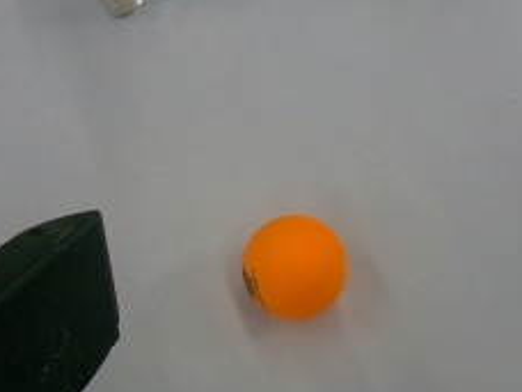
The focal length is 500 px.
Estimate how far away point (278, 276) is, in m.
0.18
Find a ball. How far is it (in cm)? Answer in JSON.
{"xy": [294, 267], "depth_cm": 17.6}
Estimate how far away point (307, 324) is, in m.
0.20
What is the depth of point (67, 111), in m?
0.23
